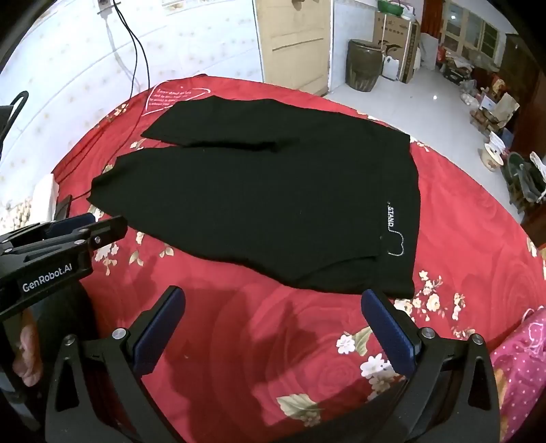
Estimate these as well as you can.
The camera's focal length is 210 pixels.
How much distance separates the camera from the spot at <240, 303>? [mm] It's 233 millimeters away.
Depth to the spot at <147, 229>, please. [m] 0.287 meters or so.
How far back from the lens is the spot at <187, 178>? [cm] Around 32.1 centimeters.
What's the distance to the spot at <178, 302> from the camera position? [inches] Its depth is about 3.8 inches.
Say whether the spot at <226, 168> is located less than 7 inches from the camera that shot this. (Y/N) N
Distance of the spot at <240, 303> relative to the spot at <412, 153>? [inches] Close to 16.3 inches.
